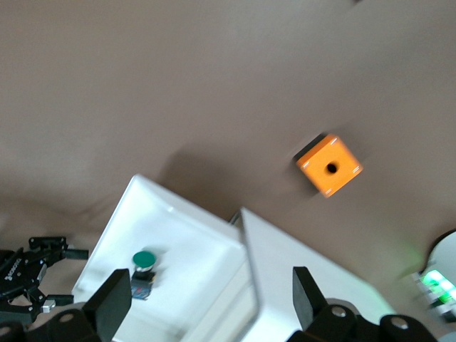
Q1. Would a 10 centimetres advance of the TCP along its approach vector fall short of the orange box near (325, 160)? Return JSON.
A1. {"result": true}

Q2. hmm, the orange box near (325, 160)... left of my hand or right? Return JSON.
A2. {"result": "right"}

